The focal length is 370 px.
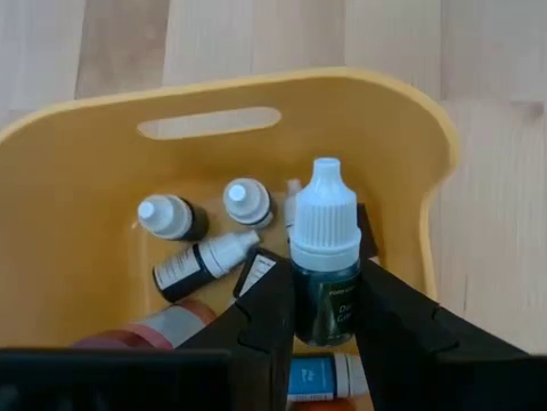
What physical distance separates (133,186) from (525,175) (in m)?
0.171

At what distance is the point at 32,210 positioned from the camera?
0.115m

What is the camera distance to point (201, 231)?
0.159 meters

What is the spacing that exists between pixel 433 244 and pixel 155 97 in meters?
0.130

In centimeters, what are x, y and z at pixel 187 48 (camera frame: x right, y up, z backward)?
(-4.3, 7.8, -18.4)

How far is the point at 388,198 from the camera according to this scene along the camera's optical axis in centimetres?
15.0

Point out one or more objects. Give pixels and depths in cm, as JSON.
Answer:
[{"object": "orange tray", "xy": [47, 230], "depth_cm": 12.2}, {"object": "small dark food coloring bottle", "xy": [325, 274], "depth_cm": 8.6}]

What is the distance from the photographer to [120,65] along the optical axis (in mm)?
187

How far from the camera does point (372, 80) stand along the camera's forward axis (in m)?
0.100

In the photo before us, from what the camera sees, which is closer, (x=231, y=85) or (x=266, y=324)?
(x=266, y=324)

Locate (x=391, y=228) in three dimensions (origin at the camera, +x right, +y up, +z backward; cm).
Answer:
(4.8, -1.0, -15.0)

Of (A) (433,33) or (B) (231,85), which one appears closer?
(B) (231,85)

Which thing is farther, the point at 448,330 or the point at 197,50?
the point at 197,50

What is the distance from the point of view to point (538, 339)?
156mm

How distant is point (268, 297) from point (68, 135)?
0.080 metres

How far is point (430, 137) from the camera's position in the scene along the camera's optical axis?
10.8cm

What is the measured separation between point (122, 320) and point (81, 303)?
24 mm

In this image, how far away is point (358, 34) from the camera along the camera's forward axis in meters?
0.178
